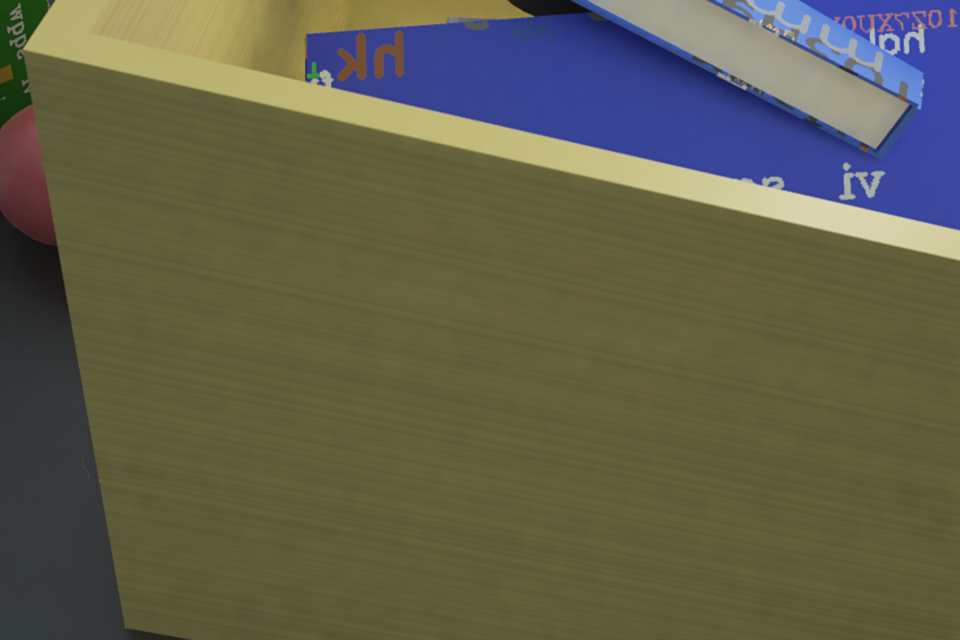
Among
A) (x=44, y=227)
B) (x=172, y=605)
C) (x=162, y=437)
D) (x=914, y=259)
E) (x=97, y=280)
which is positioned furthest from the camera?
(x=44, y=227)

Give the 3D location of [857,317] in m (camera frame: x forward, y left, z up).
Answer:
(0.175, -0.065, 0.000)

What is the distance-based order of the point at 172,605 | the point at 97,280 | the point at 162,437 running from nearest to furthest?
the point at 97,280 < the point at 162,437 < the point at 172,605

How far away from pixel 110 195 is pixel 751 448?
0.434 feet

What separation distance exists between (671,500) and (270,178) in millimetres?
117

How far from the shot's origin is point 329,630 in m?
0.302

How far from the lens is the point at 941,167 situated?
10.13 inches

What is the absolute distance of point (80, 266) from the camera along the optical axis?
0.186m

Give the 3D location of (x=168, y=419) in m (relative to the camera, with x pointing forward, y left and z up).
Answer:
(0.222, 0.068, -0.022)

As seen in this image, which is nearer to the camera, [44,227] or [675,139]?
[675,139]

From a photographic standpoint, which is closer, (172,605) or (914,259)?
(914,259)

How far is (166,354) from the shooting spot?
204 mm

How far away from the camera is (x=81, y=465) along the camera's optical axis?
1.141ft

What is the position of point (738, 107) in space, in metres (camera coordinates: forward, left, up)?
(0.265, -0.068, 0.056)

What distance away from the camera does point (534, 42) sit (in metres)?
0.274

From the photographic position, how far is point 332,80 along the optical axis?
0.921ft

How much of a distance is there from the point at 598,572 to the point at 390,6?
14.87 inches

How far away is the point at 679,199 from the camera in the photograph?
15.9 cm

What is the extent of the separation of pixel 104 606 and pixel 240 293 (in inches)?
7.06

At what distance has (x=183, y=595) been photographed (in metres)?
0.294

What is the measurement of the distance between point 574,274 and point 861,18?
140 millimetres

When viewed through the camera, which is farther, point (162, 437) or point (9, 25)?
point (9, 25)

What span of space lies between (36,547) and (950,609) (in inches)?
10.65
